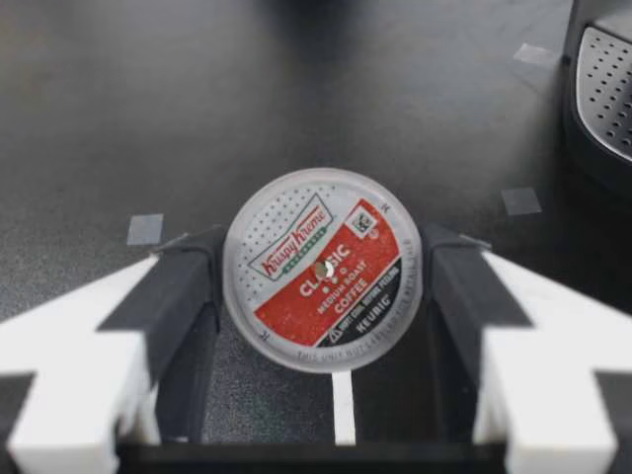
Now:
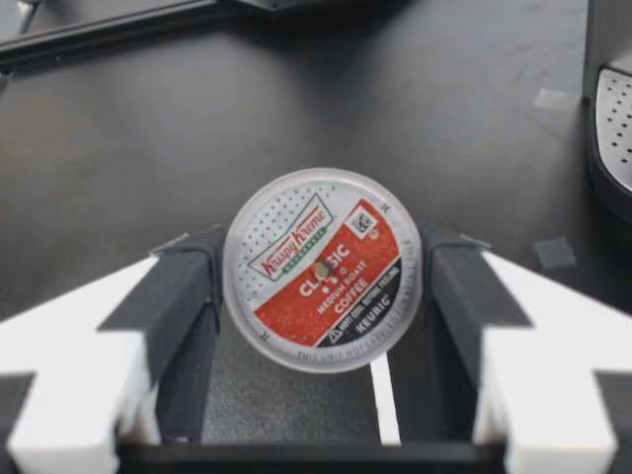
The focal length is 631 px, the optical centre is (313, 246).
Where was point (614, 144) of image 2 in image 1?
[592, 99]
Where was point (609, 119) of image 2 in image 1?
[590, 76]
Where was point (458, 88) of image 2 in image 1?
[441, 34]
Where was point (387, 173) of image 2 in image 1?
[361, 111]
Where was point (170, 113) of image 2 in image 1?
[139, 29]
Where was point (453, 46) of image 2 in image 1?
out of view
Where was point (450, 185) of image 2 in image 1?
[424, 128]
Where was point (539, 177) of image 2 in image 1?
[513, 129]
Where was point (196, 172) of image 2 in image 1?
[162, 91]
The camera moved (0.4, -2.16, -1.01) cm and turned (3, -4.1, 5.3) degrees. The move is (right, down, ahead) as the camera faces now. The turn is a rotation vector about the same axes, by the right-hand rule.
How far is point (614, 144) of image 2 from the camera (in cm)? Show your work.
Same point in image 1: (592, 99)
Lens distortion: small
Corrected for the turn = (592, 99) rotated by (-3, 4.1, -5.3) degrees = (630, 101)
Shift in y = 101 - 144 = -43 px
Pixels from centre = 101 - 246 = -145 px
Depth = (focal length × move down - pixels from centre × move ahead) / shift = (631 × (-2.16) - (-145) × (-1.01)) / (-43) = (-1362.96 - 146.45) / (-43) = -1509.41 / (-43) = 35.1 cm
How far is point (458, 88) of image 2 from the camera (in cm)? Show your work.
Same point in image 1: (441, 34)
Lens distortion: small
Corrected for the turn = (441, 34) rotated by (-3, 4.1, -5.3) degrees = (467, 54)
Shift in y = 54 - 88 = -34 px
Pixels from centre = 54 - 246 = -192 px
Depth = (focal length × move down - pixels from centre × move ahead) / shift = (631 × (-2.16) - (-192) × (-1.01)) / (-34) = (-1362.96 - 193.92) / (-34) = -1556.88 / (-34) = 45.8 cm
